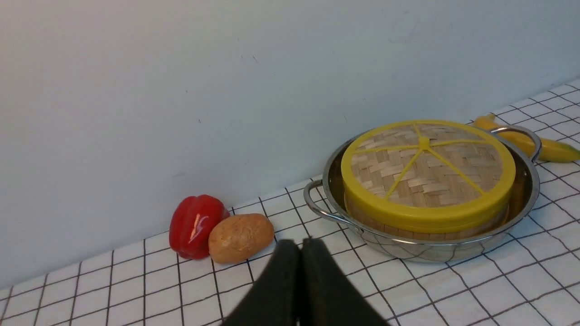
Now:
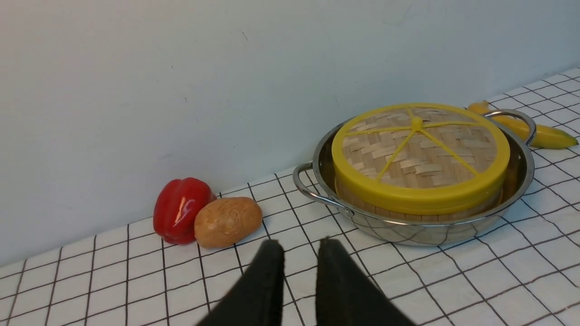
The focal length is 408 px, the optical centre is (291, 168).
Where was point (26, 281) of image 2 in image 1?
[48, 296]
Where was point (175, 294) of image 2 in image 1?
[191, 309]
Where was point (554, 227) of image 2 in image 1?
[559, 243]
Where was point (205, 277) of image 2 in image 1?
[220, 292]
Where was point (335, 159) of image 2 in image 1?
[344, 177]
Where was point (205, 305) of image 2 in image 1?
[219, 320]
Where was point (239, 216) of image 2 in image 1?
[252, 233]
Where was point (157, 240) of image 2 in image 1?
[172, 255]
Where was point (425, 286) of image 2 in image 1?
[432, 302]
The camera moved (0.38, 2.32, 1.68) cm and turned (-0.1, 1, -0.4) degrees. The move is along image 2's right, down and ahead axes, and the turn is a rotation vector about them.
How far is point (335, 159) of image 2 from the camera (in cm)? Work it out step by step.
In image 1: (344, 177)
Lens distortion: small
Without the rotation = (344, 177) rotated by (0.1, -1, 0.4) degrees = (337, 177)
Parallax in y = 177 − 159 = 18 px
Pixels from centre = 177 − 168 = 9 px
Depth = (focal length × move down − pixels from centre × move ahead) ÷ parallax = (408 × 2.32 − 9 × 1.68) ÷ 18 = (946.56 − 15.12) ÷ 18 = 931.44 ÷ 18 = 51.7 cm
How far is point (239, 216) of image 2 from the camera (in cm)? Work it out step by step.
In image 1: (252, 233)
Lens distortion: small
Without the rotation = (252, 233) rotated by (0.1, -1, 0.4) degrees = (244, 232)
Parallax in y = 232 − 216 = 16 px
Pixels from centre = 232 − 168 = 64 px
Depth = (focal length × move down − pixels from centre × move ahead) ÷ parallax = (408 × 2.32 − 64 × 1.68) ÷ 16 = (946.56 − 107.52) ÷ 16 = 839.04 ÷ 16 = 52.4 cm
